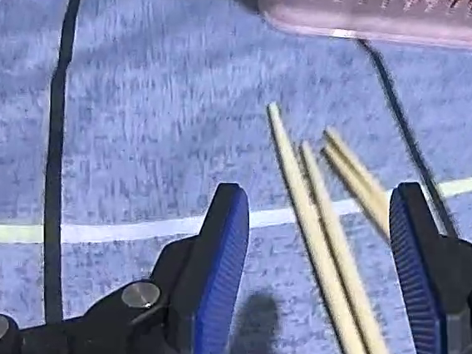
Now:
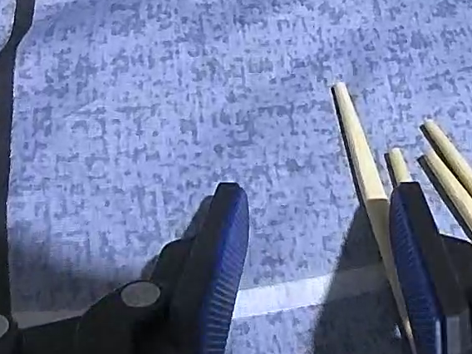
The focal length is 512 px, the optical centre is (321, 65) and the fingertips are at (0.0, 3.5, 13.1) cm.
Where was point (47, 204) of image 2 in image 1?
[88, 162]
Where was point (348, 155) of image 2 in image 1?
[275, 146]
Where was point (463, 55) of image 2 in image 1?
[354, 90]
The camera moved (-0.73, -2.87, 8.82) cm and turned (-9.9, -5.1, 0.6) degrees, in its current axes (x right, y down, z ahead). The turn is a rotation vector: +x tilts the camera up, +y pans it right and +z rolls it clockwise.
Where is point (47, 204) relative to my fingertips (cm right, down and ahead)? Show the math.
In image 1: (88, 162)
Lens distortion: large, but it has little effect on this depth
With the camera's turn undone = (88, 162) rotated by (9.9, 5.1, -0.6) degrees = (145, 73)
Shift in y = 73 − 204 = -131 px
Pixels from centre = 73 − 65 = 8 px
Depth = (focal length × move down − pixels from centre × move ahead) ÷ shift = (512 × (-2.87) − 8 × 8.82) ÷ (-131) = (-1469.44 − 70.56) ÷ (-131) = -1540 ÷ (-131) = 11.8 cm
Right of the camera ≈ -7.2 cm
Down from the camera ≈ 3.7 cm
Offset = (right, down, depth) − fingertips = (-7.2, 3.7, 11.8) − (0.0, 3.5, 13.1) = (-7.2, 0.2, -1.3) cm
Between the fingers? no
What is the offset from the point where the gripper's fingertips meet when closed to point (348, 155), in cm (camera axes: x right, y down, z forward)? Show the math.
In image 1: (275, 146)
Lens distortion: small
With the camera's turn undone = (275, 146) rotated by (9.9, 5.1, -0.6) degrees = (321, 57)
Shift in y = 57 − 155 = -98 px
Pixels from centre = 57 − 65 = -8 px
Depth = (focal length × move down − pixels from centre × move ahead) ÷ shift = (512 × (-2.87) − (-8) × 8.82) ÷ (-98) = (-1469.44 − (-70.56)) ÷ (-98) = -1398.88 ÷ (-98) = 14.3 cm
Right of the camera = (x − centre x) × depth ÷ focal length = (348 − 321) × 14.3 ÷ 512 = 0.8 cm
Down from the camera = (y − centre y) × depth ÷ focal length = (155 − 65) × 14.3 ÷ 512 = 2.5 cm
Offset = (right, down, depth) − fingertips = (0.8, 2.5, 14.3) − (0.0, 3.5, 13.1) = (0.8, -1.0, 1.2) cm
Between the fingers? maybe
